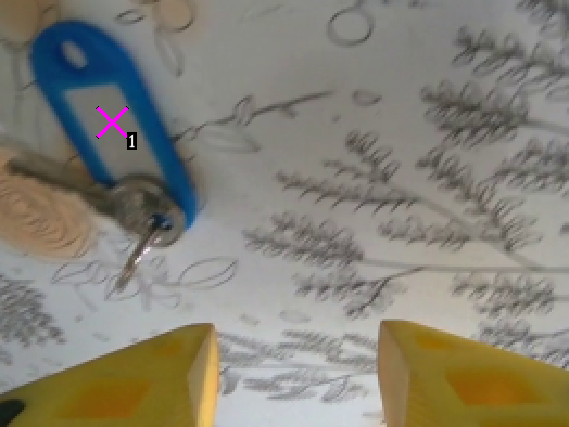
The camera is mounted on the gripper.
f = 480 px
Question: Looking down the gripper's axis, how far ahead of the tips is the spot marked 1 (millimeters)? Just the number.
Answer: 17

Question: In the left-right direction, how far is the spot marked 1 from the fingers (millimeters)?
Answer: left: 35

